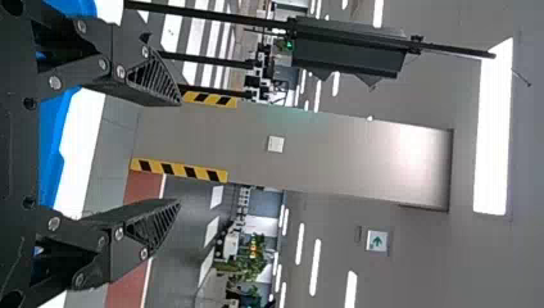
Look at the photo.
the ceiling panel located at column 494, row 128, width 0.22 m
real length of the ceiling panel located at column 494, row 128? 1.23 m
